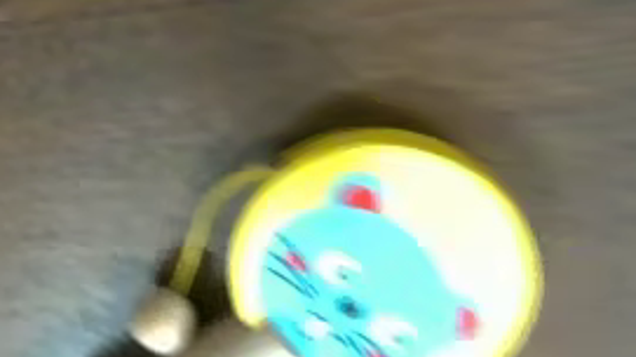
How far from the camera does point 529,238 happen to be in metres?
0.137

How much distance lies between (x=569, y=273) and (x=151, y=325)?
2.98 inches

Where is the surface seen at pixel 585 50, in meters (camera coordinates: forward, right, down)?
(0.122, 0.041, -0.020)

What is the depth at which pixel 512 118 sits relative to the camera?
0.128 metres

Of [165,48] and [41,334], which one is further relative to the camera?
[41,334]

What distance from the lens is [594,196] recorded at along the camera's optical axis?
5.22 inches

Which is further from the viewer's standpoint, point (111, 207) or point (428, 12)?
point (111, 207)

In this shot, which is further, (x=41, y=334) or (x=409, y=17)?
(x=41, y=334)

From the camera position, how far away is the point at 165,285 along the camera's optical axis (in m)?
0.150

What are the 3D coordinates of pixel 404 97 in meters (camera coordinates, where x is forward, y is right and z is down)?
(0.128, 0.014, -0.014)

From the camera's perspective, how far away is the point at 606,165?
13.0 cm

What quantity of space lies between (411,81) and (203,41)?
3.6 centimetres

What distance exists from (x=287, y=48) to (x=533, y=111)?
4.1 centimetres

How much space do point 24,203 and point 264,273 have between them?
5.2cm

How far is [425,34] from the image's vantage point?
0.124 metres

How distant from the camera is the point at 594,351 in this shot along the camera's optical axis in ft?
0.477

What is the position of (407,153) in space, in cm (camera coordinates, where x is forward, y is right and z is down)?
(12.5, 1.4, -0.4)

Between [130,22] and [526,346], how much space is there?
0.093 metres

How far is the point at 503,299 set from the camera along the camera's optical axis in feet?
0.434

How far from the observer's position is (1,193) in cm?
14.6
